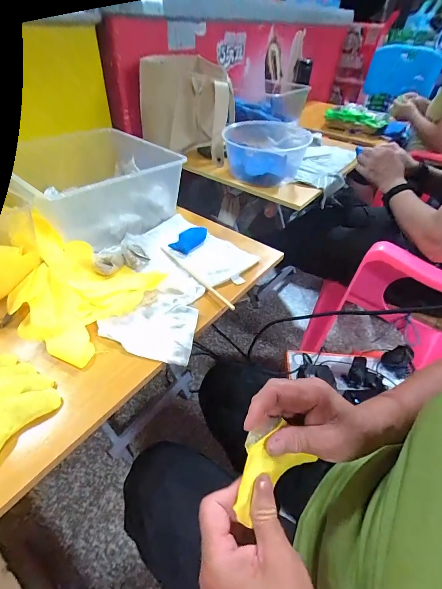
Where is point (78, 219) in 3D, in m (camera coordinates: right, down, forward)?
(-0.285, -0.151, 0.604)

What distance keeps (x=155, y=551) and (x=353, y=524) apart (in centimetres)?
61.0

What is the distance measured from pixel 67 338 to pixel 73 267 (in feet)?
0.511

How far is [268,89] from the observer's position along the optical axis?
130.5 centimetres

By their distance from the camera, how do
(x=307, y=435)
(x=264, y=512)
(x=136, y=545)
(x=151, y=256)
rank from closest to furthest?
(x=264, y=512) < (x=307, y=435) < (x=151, y=256) < (x=136, y=545)

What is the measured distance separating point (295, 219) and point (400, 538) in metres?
1.042

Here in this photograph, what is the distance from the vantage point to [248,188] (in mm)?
772

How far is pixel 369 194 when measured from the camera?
0.838 metres

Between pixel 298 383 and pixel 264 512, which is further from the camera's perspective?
pixel 298 383

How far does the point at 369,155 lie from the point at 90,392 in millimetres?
819

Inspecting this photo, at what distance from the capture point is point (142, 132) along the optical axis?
3.108 ft

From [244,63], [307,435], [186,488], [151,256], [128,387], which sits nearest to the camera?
[307,435]

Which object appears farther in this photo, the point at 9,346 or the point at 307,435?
the point at 9,346

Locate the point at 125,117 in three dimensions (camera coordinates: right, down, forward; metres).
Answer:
(-0.291, -0.541, 0.918)

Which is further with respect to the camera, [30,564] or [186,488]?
[186,488]

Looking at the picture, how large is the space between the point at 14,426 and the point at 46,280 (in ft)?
0.744

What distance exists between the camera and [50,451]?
0.341m

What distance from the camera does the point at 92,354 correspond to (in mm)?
432

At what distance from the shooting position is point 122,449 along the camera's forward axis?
2.470 ft

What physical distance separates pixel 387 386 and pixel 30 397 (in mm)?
773

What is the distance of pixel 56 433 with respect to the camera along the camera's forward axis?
1.161 ft

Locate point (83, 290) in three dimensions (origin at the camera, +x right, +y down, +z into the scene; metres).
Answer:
(-0.227, -0.007, 0.496)

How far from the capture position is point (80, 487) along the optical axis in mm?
741
